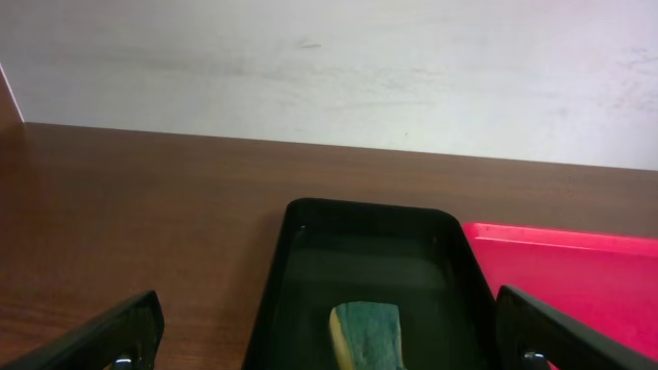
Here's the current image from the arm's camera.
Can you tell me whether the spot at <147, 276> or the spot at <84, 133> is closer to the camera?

The spot at <147, 276>

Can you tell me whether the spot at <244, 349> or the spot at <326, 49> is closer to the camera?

The spot at <244, 349>

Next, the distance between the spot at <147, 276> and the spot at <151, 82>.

405 millimetres

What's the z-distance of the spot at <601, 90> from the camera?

563 millimetres

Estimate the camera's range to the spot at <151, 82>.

593 millimetres

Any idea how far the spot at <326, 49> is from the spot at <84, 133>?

451 millimetres

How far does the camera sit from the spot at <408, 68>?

562 millimetres

